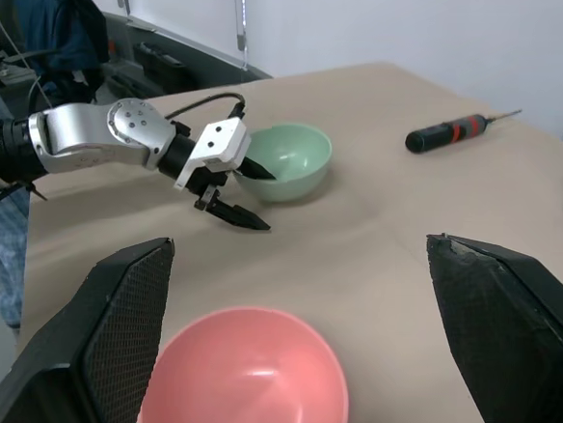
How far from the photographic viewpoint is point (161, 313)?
92 millimetres

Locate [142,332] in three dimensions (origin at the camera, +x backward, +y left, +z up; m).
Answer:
(-0.078, 0.029, -0.025)

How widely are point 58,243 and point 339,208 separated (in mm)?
329

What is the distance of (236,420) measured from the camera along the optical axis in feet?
0.901

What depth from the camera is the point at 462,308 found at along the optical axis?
0.086 metres

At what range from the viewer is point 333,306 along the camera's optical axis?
0.360m

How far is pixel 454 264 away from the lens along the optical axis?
9.0 cm

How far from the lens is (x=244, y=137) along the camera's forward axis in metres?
0.388

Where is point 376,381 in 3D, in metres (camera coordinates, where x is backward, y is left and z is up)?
(-0.304, -0.075, -0.134)

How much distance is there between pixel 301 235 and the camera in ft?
1.433

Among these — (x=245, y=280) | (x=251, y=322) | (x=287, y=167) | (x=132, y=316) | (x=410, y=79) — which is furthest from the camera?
(x=410, y=79)

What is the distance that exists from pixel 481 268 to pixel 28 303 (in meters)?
0.399

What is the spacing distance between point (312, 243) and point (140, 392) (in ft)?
1.164

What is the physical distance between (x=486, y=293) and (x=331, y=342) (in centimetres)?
27.1

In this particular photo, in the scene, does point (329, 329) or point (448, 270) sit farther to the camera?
point (329, 329)

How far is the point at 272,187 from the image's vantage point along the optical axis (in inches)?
17.82

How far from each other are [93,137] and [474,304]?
35.7 centimetres

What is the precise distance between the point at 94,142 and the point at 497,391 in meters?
0.364

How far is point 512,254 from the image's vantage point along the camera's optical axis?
0.079m

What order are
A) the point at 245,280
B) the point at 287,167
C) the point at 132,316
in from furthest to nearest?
the point at 287,167 > the point at 245,280 > the point at 132,316

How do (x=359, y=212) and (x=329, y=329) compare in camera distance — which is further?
(x=359, y=212)

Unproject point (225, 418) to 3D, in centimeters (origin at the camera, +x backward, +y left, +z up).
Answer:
(-27.2, 4.1, -14.9)

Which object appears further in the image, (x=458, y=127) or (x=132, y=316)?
(x=458, y=127)
